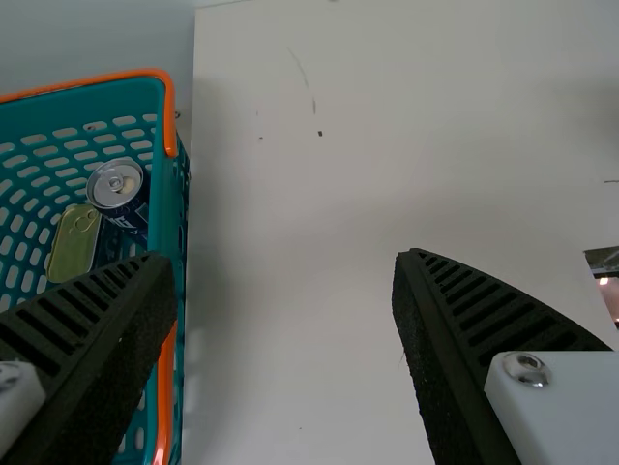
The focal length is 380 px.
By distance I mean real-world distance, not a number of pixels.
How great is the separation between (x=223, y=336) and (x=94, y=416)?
224 mm

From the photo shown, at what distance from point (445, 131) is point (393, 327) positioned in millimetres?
190

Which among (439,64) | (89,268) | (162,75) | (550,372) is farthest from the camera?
(89,268)

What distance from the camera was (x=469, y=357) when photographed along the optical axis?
0.076 metres

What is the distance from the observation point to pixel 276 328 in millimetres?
287

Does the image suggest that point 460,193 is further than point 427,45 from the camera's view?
No

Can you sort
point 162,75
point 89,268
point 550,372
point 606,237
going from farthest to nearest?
point 89,268
point 162,75
point 606,237
point 550,372

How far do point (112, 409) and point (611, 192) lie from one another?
1.235 ft

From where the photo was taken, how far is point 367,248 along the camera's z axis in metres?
0.308

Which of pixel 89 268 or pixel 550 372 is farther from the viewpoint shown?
pixel 89 268

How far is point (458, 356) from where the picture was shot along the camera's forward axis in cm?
7.8

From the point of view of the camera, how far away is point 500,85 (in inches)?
14.49

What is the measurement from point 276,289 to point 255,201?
83 mm

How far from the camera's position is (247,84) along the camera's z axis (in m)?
0.402

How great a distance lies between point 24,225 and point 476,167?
0.504m

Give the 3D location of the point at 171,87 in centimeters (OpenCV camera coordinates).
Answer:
(-12.0, -12.0, 32.6)

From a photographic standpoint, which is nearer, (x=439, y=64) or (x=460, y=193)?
(x=460, y=193)

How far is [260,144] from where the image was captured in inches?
14.38

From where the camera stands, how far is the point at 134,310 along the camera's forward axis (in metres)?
0.091

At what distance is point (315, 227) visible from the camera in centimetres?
32.1

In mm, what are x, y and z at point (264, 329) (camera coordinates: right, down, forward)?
(-34, 79, 288)

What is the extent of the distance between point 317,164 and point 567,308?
228mm

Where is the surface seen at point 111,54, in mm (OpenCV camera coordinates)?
(-269, -233, 507)
